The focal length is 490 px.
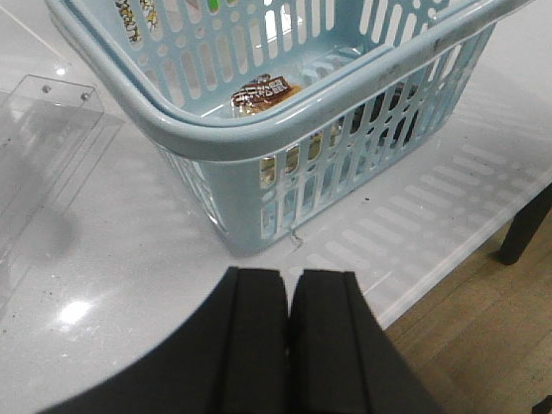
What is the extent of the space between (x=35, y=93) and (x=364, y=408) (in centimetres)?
55.5

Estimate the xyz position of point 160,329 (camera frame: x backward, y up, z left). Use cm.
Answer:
(-37.9, -9.3, 8.8)

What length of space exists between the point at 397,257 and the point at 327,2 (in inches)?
11.04

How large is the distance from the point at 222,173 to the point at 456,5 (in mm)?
175

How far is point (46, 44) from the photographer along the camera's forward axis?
58.0 centimetres

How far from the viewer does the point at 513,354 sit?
110.1 centimetres

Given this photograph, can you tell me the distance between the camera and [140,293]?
397 millimetres

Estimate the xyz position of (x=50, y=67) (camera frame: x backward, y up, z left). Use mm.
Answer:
(-556, 158, 254)

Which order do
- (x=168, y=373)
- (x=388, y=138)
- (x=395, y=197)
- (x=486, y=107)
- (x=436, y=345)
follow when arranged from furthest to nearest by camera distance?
(x=436, y=345), (x=486, y=107), (x=395, y=197), (x=388, y=138), (x=168, y=373)

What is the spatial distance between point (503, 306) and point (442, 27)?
1.05 m

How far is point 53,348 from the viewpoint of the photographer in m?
0.38

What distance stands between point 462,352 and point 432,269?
2.697 ft

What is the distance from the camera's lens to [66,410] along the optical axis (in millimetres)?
65

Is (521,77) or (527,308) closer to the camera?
(521,77)

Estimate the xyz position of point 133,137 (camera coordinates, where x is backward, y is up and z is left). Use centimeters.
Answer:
(-49.2, 7.0, 14.2)

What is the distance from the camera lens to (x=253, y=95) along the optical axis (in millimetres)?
427

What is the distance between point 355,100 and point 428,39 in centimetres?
5.7

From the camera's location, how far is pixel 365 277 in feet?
1.30

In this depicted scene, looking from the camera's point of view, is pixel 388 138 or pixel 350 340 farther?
pixel 388 138

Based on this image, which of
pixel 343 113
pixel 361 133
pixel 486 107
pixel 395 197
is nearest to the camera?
pixel 343 113

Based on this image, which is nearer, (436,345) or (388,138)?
(388,138)

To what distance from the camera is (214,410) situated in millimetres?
70

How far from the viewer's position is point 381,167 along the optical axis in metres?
0.44
